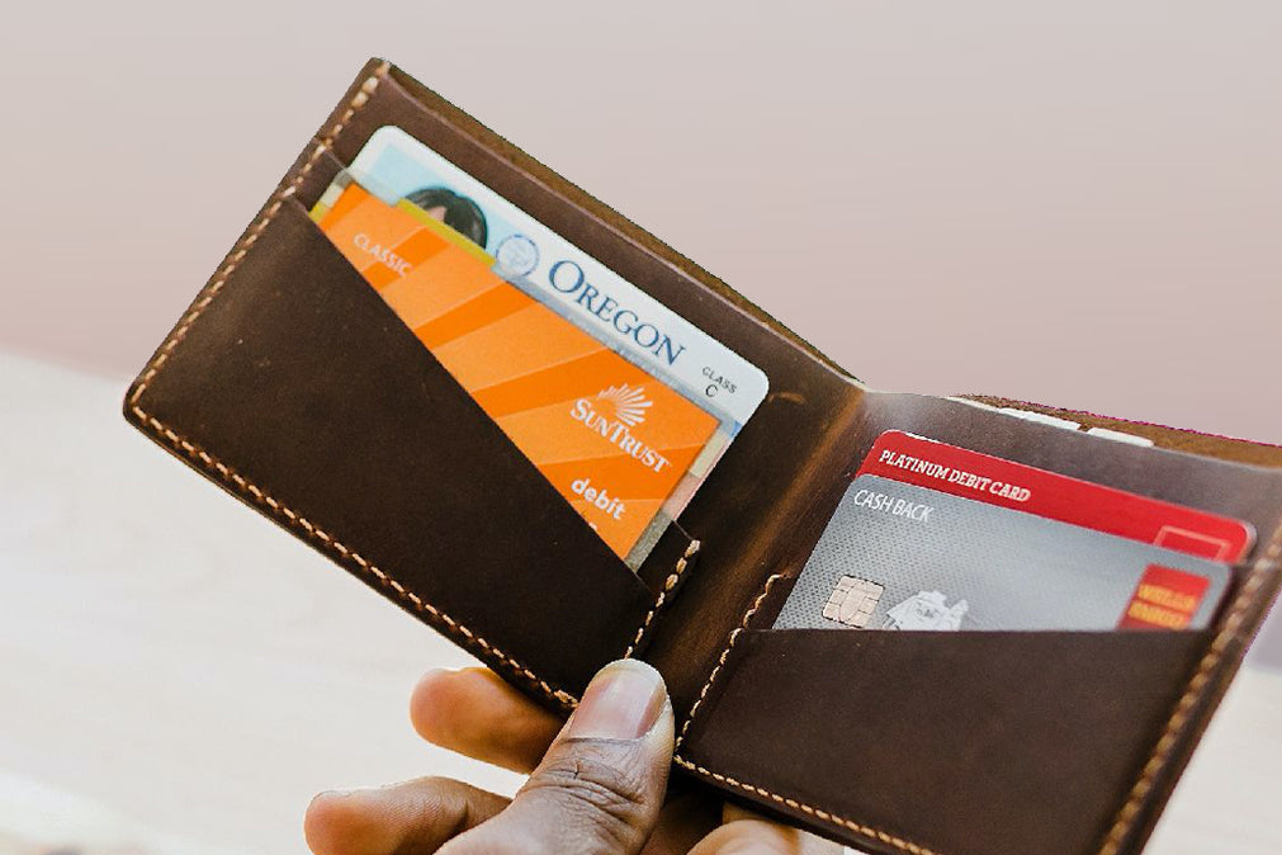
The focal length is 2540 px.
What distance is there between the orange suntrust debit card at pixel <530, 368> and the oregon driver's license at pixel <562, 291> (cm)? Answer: 1.6 cm
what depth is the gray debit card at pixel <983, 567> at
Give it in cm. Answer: 45.2 cm
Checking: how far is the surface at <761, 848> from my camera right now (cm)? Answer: 45.8 cm
